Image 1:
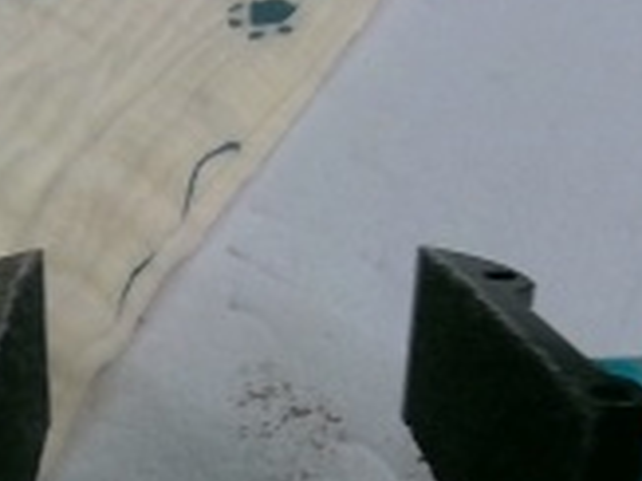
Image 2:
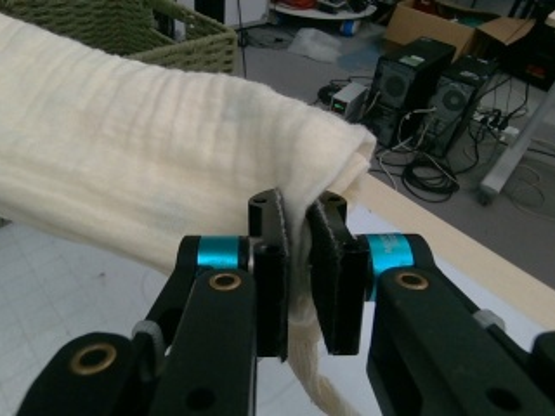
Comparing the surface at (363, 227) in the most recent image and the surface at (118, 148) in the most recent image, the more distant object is the surface at (363, 227) in the most recent image.
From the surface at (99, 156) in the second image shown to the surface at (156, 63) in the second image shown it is 25 centimeters.
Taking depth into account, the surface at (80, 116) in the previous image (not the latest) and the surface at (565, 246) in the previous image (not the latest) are 9 centimeters apart.
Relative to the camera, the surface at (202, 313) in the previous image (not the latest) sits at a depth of 15 centimeters.
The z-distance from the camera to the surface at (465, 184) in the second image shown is 156 centimeters.
